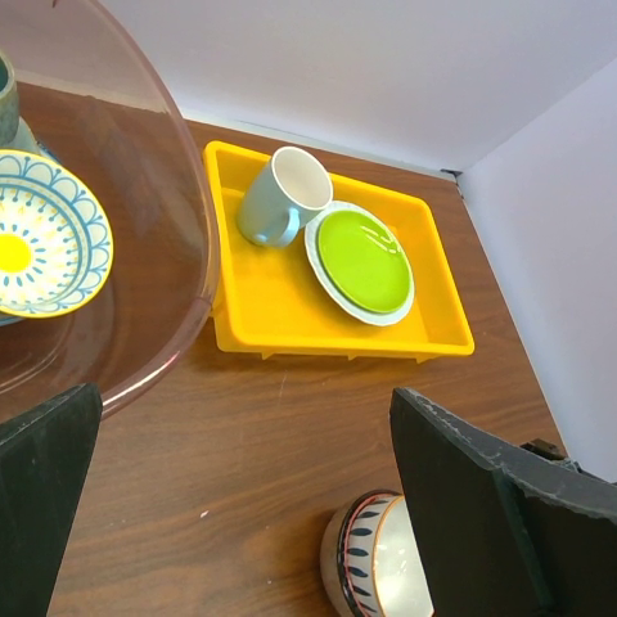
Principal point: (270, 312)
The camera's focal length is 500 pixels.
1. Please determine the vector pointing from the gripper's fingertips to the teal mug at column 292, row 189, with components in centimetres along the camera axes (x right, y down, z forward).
(3.3, -16.3, 41.6)
